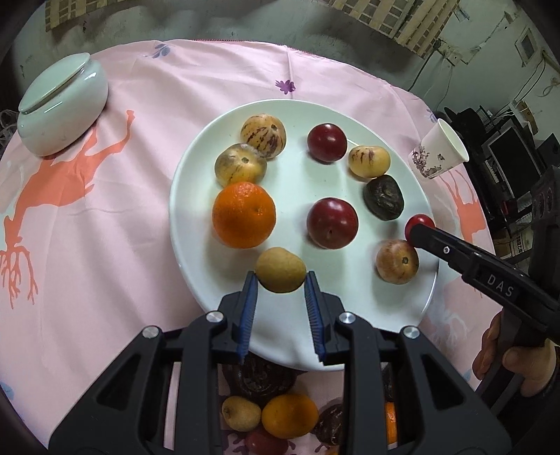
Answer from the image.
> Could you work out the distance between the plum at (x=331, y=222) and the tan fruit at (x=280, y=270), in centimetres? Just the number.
6.1
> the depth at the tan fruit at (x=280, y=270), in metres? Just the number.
0.113
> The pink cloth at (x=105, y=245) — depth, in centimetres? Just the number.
12.9
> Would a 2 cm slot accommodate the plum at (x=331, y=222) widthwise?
nope
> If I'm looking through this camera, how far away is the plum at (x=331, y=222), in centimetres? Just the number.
15.3
